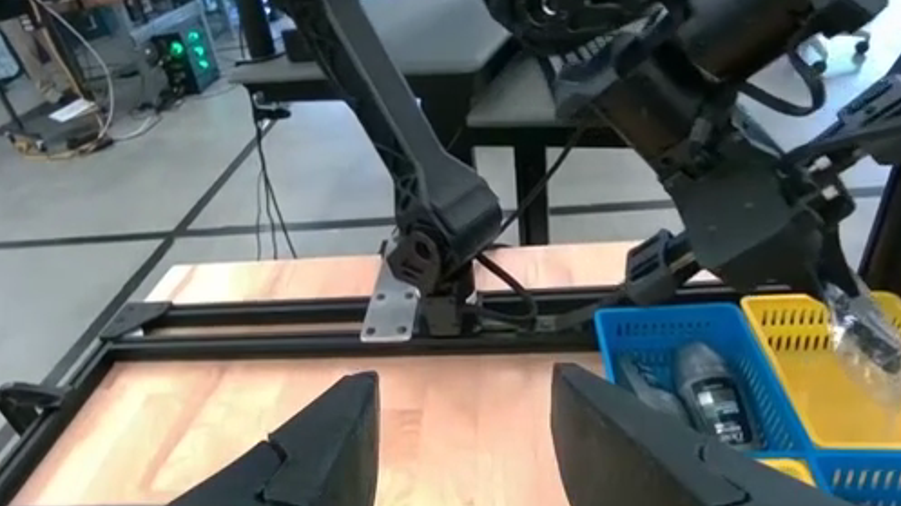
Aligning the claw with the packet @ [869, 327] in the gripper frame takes 10.0 inches to the right and 3.2 inches down.
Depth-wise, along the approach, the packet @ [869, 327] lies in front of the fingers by 8.2 inches.
